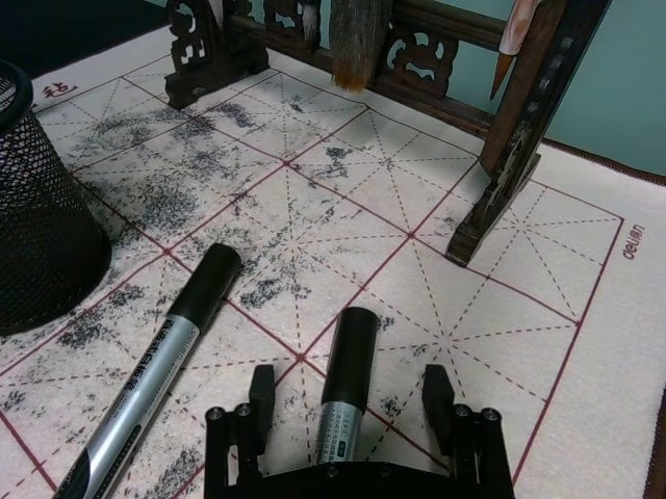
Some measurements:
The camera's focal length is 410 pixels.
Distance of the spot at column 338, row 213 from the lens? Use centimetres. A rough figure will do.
Approximately 25 centimetres
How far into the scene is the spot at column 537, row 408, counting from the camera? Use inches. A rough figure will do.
Approximately 7 inches
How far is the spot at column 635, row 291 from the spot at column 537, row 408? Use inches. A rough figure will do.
Approximately 4 inches
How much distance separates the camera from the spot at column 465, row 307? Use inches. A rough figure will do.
Approximately 8 inches
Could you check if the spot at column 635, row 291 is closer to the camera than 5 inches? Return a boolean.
False
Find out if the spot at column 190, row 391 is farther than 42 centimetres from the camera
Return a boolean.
False
